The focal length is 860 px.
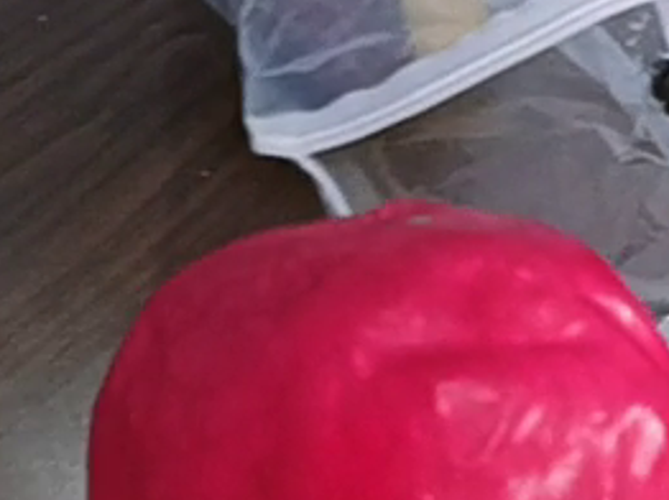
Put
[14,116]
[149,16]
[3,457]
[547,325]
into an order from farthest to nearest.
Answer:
[149,16], [14,116], [3,457], [547,325]

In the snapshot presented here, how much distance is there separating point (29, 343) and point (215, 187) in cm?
11.7

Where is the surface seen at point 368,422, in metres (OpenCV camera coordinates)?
(0.003, 0.014, 0.068)

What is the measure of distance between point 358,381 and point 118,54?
387mm

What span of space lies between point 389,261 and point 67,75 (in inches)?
14.54

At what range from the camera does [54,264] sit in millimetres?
367

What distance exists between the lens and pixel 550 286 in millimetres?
77

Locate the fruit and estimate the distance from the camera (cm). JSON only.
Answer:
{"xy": [391, 460], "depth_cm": 6.7}

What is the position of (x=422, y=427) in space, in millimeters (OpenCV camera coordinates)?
(7, 14, 68)

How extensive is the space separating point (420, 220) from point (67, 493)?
0.287 meters

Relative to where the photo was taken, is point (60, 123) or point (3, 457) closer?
point (3, 457)

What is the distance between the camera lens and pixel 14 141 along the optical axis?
38.5 centimetres

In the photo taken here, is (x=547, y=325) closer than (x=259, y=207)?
Yes

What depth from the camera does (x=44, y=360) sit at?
0.347m

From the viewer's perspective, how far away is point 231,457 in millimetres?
70

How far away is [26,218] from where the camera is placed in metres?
0.372

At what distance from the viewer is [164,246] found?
0.388m

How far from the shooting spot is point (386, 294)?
0.075 meters
